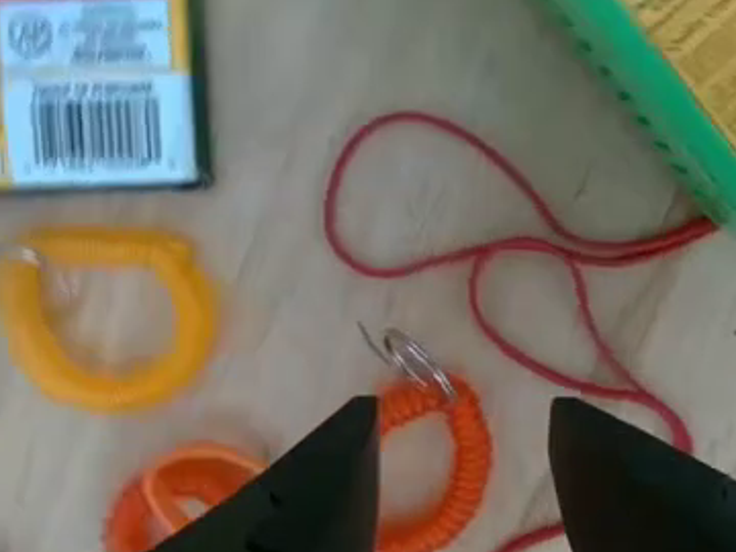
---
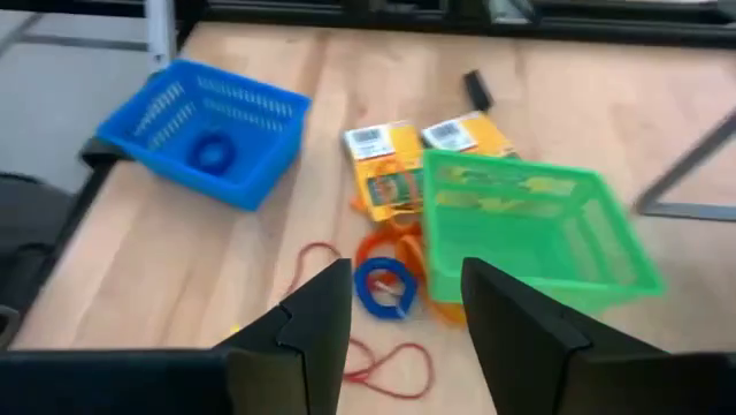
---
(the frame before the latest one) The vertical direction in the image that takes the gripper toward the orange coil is down.
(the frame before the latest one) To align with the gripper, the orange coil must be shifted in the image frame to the right.
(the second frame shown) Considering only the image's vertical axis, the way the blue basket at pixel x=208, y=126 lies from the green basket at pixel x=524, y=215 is up.
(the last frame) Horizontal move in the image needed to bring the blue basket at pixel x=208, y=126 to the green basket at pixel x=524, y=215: right.
